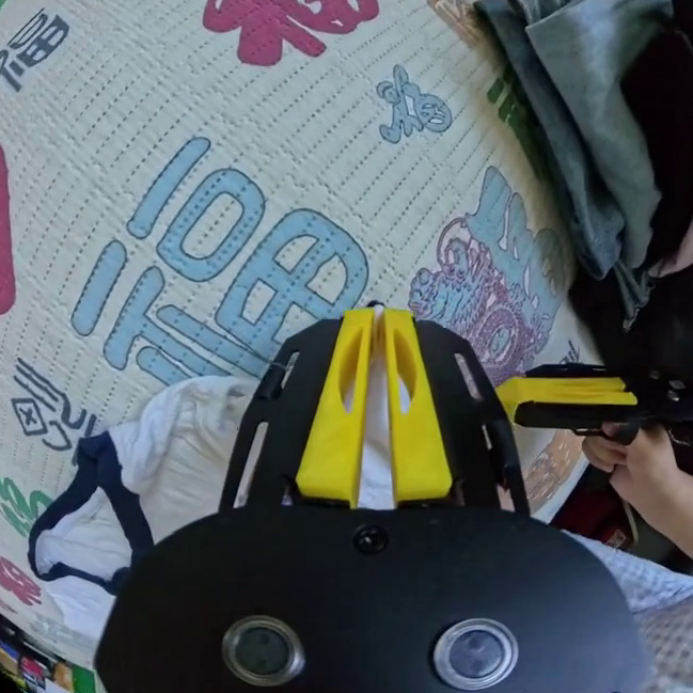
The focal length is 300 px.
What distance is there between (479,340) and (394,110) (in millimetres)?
182

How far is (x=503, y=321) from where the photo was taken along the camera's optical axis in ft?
0.750

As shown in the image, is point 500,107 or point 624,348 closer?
point 500,107

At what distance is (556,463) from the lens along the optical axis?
350mm

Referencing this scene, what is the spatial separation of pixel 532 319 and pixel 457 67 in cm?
22.8

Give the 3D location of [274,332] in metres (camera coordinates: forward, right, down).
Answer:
(0.169, -0.041, -0.007)

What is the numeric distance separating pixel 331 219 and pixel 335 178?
2.4 cm

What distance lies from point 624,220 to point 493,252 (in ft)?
0.497

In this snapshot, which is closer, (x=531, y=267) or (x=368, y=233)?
(x=368, y=233)

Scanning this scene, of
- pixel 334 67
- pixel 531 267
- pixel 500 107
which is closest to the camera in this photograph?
pixel 334 67

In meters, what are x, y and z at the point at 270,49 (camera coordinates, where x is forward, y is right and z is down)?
(0.115, -0.051, -0.168)

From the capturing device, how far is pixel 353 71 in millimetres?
133

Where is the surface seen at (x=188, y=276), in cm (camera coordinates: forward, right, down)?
(14.5, -8.5, -3.5)

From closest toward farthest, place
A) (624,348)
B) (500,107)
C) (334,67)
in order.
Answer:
(334,67), (500,107), (624,348)

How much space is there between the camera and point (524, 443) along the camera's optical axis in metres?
0.293

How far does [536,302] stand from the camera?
0.787 feet

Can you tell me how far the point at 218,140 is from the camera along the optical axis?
0.418 ft

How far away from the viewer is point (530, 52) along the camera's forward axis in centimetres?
13.2

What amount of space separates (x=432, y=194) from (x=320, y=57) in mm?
117

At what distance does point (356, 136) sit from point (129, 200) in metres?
0.134

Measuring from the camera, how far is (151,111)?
4.31 inches

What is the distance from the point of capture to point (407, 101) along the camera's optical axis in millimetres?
150

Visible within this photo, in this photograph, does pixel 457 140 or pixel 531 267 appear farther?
pixel 531 267
